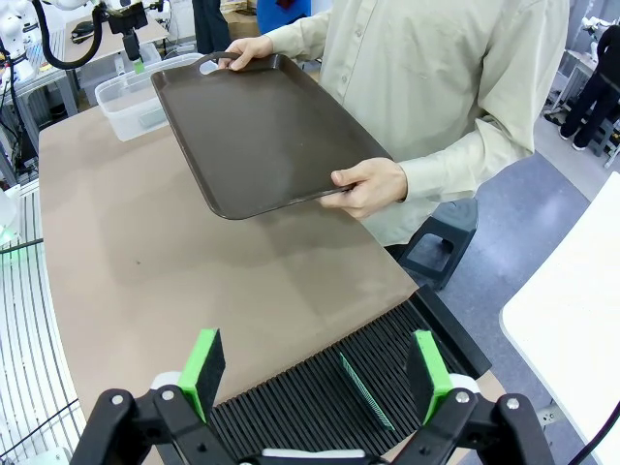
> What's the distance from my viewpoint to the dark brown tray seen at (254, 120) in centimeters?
That's 54.9 cm.
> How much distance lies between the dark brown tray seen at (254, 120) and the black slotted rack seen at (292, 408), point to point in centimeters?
They're about 45.0 cm apart.
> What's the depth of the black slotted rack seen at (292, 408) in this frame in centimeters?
Roughly 44.2 cm.
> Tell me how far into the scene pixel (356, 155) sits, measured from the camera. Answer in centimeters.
It's roughly 55.1 cm from the lens.
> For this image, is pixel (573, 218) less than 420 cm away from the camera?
Yes
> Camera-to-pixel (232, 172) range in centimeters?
About 46.8 cm.
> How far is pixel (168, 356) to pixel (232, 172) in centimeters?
Best guess: 29.1 cm.
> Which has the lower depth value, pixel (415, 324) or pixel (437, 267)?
Pixel (415, 324) sits closer.
